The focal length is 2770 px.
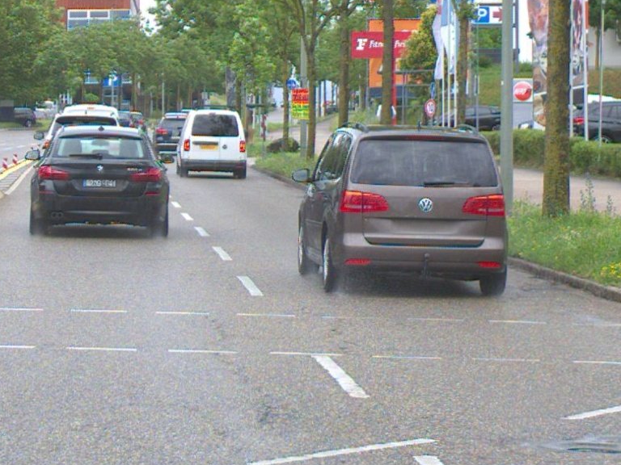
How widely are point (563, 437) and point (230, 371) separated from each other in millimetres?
3782

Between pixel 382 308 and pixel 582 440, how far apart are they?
995 centimetres

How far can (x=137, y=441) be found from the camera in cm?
1354

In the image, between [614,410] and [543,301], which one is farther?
[543,301]

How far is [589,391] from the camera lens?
16882mm

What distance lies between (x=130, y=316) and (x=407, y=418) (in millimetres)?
7529

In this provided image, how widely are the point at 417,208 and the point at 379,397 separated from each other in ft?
30.2

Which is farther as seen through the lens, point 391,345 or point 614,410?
point 391,345

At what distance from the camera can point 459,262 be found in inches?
998

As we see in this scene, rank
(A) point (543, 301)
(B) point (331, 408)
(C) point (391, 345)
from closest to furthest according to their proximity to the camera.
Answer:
(B) point (331, 408), (C) point (391, 345), (A) point (543, 301)

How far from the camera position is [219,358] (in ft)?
60.5

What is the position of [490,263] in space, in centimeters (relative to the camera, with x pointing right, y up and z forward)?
(163, -28, 2537)

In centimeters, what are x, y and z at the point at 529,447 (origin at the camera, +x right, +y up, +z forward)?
(108, -106, 1379)

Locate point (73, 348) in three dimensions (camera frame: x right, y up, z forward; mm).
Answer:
(-1635, -794, 19062)

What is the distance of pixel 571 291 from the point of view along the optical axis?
27.3m

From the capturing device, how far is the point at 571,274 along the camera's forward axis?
29.5 meters

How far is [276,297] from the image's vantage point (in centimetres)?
2562

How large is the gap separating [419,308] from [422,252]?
1092mm

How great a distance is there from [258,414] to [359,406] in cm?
68

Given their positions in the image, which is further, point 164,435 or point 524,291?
point 524,291

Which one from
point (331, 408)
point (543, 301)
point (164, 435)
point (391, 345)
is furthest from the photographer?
point (543, 301)

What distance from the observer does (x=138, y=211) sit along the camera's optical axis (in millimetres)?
35462

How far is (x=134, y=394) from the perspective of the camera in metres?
16.0
